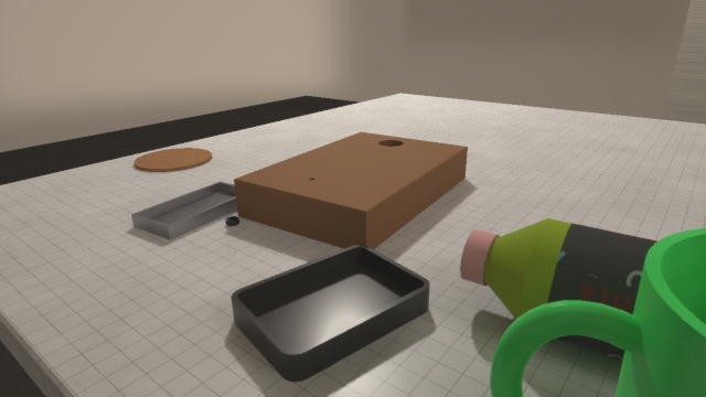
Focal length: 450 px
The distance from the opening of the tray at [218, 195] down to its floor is 0.8 cm.
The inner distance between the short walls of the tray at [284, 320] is 9.1 cm.
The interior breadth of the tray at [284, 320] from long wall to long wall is 6.2 cm.
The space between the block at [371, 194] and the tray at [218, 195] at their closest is 1.2 cm.
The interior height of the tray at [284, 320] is 1.3 cm.
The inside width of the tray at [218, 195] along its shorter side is 4.1 cm.
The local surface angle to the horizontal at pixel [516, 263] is 63 degrees.
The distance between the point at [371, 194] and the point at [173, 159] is 30.9 cm.
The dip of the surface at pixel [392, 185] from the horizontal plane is 1 degree.
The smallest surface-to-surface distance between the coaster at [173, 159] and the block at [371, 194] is 14.9 cm.
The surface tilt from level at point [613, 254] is 25 degrees.
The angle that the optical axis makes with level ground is 22 degrees.
